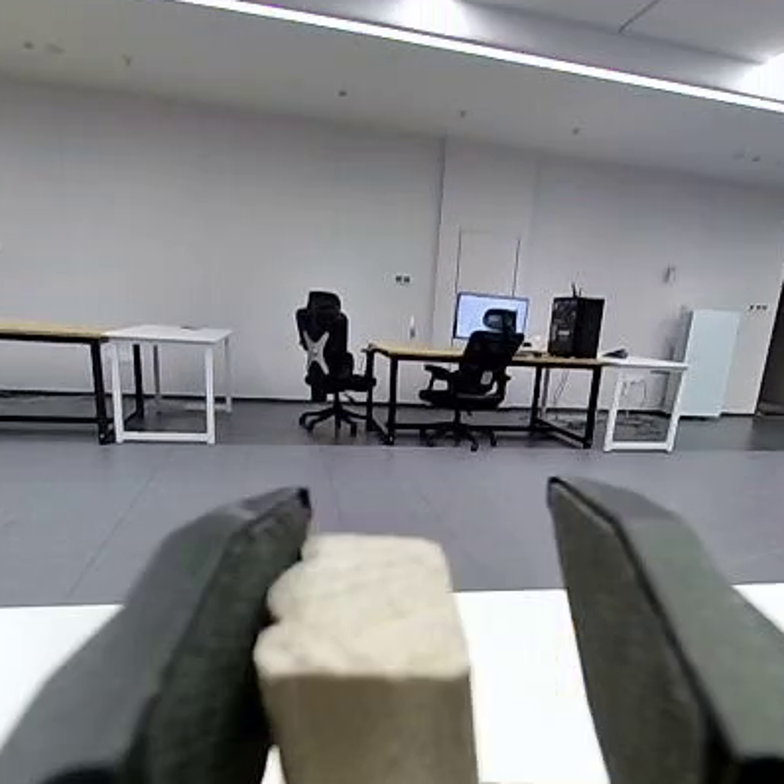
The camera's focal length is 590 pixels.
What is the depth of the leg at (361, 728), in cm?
7.1
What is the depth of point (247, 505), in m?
0.083
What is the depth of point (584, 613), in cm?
8.7
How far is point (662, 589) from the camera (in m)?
0.067
